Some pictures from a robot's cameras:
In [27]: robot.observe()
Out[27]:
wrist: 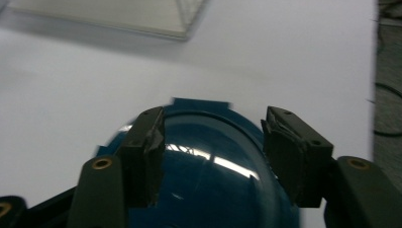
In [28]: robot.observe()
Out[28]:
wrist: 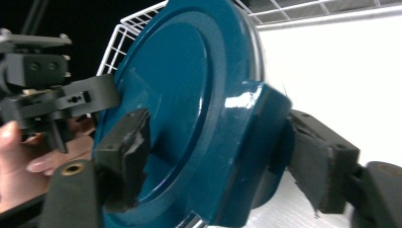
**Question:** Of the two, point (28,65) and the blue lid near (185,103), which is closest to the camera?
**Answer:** the blue lid near (185,103)

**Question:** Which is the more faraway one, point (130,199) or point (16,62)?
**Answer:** point (16,62)

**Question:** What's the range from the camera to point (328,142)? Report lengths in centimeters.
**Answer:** around 6.6 centimeters

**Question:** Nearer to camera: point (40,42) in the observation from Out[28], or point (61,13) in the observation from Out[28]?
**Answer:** point (40,42) in the observation from Out[28]

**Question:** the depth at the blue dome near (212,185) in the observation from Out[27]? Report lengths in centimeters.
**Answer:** around 20.8 centimeters

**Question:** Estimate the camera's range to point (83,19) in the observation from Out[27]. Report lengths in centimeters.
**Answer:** around 36.1 centimeters

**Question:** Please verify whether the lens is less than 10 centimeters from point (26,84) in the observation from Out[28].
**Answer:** no

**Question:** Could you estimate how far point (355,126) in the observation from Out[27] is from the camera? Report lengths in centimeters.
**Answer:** around 22.1 centimeters

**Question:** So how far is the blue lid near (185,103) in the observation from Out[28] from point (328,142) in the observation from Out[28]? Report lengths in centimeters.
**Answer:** around 6.2 centimeters

